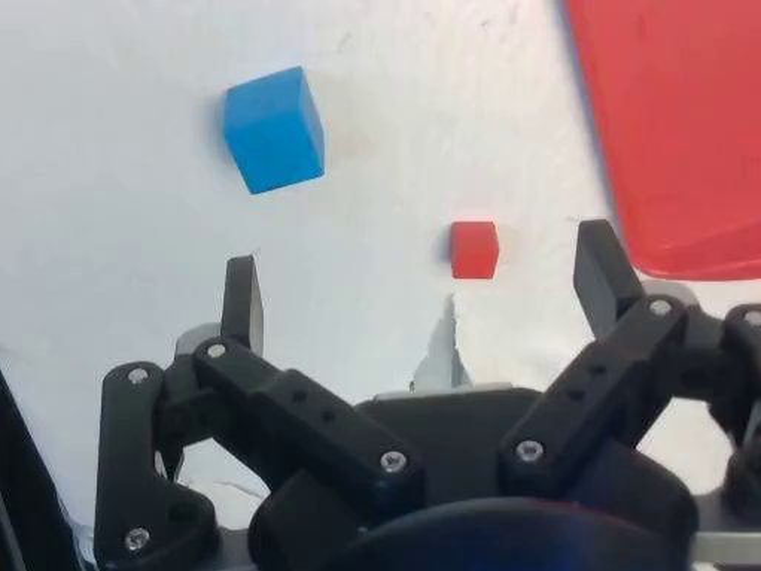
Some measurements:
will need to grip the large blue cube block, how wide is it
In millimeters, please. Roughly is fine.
61 millimetres
